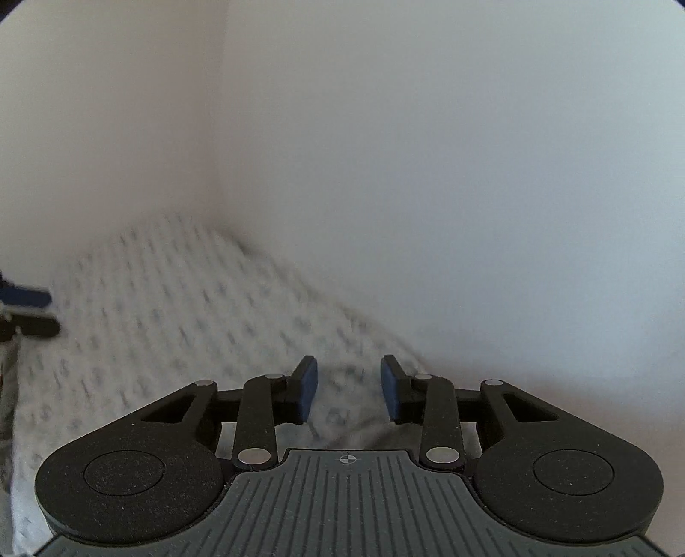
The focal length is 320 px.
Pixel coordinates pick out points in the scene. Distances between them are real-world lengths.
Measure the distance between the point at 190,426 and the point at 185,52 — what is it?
1.083 feet

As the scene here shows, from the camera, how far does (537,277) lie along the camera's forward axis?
134mm

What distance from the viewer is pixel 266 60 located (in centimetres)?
22.5

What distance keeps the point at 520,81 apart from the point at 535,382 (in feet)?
0.49

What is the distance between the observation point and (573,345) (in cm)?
12.6

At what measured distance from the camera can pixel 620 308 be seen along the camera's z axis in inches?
4.07

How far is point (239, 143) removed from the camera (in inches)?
11.16

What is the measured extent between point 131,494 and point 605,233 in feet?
0.56

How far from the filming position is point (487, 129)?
0.13 m

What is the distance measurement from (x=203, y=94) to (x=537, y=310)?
33.4 centimetres

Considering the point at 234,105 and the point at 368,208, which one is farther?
the point at 234,105

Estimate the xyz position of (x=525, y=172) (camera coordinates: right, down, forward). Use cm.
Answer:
(8.1, -5.2, 12.3)

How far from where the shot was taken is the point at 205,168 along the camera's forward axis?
0.28m

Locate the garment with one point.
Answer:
[171,309]

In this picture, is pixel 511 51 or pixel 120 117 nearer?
pixel 511 51

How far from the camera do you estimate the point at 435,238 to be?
0.17 meters

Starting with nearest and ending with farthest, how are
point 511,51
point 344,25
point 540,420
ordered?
point 540,420 → point 511,51 → point 344,25

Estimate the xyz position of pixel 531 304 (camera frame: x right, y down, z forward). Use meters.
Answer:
(0.090, 0.009, 0.139)
